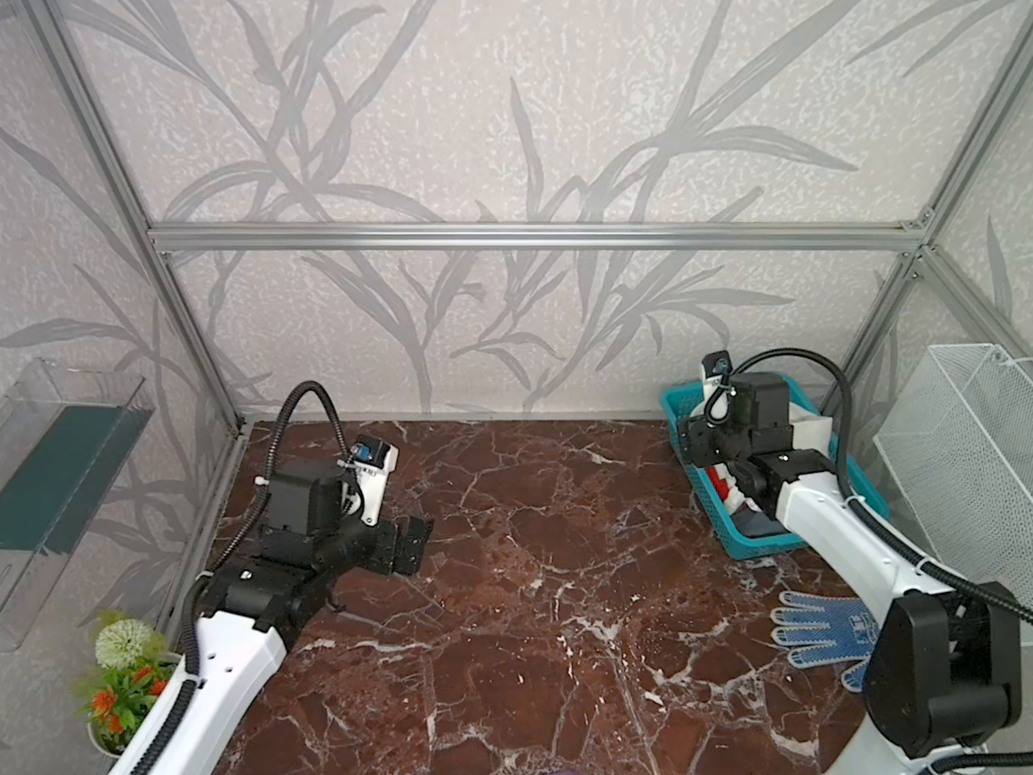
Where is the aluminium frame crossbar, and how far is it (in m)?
(849, 237), 0.970 m
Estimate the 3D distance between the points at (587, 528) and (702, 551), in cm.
19.5
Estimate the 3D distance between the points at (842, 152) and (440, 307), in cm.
65.6
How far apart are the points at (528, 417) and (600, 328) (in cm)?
23.8
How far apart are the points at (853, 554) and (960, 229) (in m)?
0.681
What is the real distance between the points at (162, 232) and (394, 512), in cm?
56.8
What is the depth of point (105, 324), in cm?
90.3
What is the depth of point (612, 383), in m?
1.233
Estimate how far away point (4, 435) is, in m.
0.715
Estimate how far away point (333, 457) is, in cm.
118.0
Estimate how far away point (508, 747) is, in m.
0.842
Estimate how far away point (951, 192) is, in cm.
91.1
